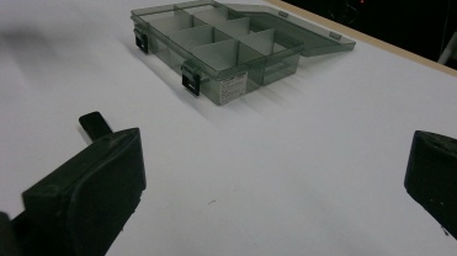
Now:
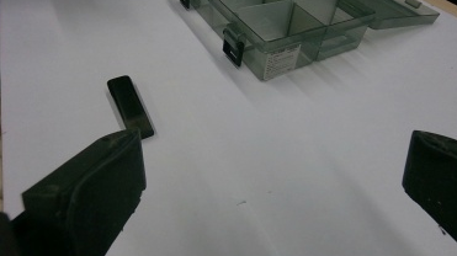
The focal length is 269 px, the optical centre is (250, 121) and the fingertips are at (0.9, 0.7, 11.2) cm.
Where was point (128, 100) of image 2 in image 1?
[100, 131]
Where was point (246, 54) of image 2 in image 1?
[203, 86]
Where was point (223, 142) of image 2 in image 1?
[190, 156]
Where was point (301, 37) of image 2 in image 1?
[246, 66]
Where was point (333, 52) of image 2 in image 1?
[275, 76]
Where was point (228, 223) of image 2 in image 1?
[202, 219]
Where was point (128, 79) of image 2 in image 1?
[99, 114]
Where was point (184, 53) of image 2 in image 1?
[147, 90]
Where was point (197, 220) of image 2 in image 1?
[174, 221]
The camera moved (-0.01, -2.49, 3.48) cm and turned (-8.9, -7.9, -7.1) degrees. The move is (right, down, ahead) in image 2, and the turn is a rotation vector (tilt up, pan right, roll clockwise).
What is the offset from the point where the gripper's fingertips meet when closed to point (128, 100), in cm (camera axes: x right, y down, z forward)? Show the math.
In image 1: (100, 131)
Lens distortion: small
Without the rotation = (100, 131) rotated by (8.9, 7.9, 7.1) degrees = (146, 74)
Parallax in y = 74 − 100 = -26 px
Pixels from centre = 74 − 121 = -47 px
Depth = (focal length × move down − pixels from centre × move ahead) ÷ parallax = (269 × (-2.49) − (-47) × 3.48) ÷ (-26) = (-669.81 − (-163.56)) ÷ (-26) = -506.25 ÷ (-26) = 19.5 cm
Right of the camera = (x − centre x) × depth ÷ focal length = (128 − 250) × 19.5 ÷ 269 = -8.8 cm
Down from the camera = (y − centre y) × depth ÷ focal length = (100 − 121) × 19.5 ÷ 269 = -1.5 cm
From the fingertips = (right, down, depth) − fingertips = (-8.8, -1.5, 19.5) − (0.9, 0.7, 11.2) = (-9.7, -2.2, 8.3) cm
Between the fingers? no
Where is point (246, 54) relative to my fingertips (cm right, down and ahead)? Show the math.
In image 1: (203, 86)
Lens distortion: small, but there's too little parallax to triangulate reliably
Estimated depth ≈ 23.7 cm
Right of the camera = (x − centre x) × depth ÷ focal length = (246 − 250) × 23.7 ÷ 269 = -0.4 cm
Down from the camera = (y − centre y) × depth ÷ focal length = (54 − 121) × 23.7 ÷ 269 = -5.9 cm
From the fingertips = (right, down, depth) − fingertips = (-0.4, -5.9, 23.7) − (0.9, 0.7, 11.2) = (-1.3, -6.6, 12.5) cm
Between the fingers? no
